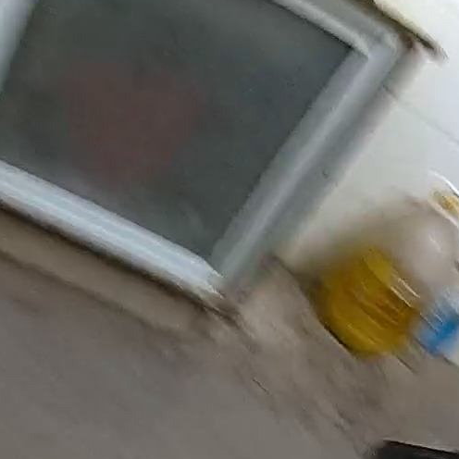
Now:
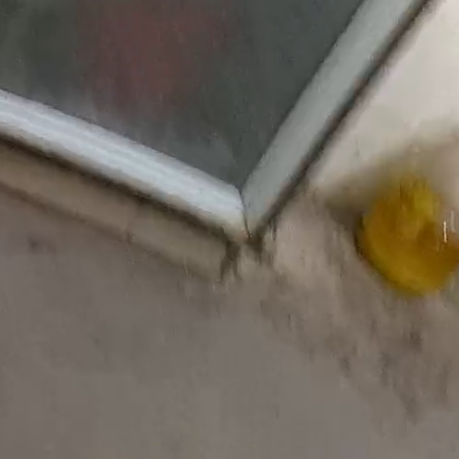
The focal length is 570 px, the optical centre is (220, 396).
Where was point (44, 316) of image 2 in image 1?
[35, 372]
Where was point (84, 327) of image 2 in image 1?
[71, 383]
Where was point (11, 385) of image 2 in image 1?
[6, 433]
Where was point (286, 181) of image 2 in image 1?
[254, 253]
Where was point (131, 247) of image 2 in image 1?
[112, 311]
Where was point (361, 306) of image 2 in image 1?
[322, 367]
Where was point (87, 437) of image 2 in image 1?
out of view
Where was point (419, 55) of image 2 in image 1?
[379, 129]
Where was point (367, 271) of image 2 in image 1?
[328, 334]
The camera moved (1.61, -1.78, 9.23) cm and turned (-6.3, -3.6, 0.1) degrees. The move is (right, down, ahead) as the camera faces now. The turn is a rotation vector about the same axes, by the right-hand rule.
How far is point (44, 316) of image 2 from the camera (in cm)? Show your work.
Same point in image 1: (35, 372)
Lens distortion: too large to triangulate
Depth by eye ≈ 83.2 cm
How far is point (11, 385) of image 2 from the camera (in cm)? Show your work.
Same point in image 1: (6, 433)
Lens distortion: too large to triangulate
Depth by eye ≈ 73.8 cm
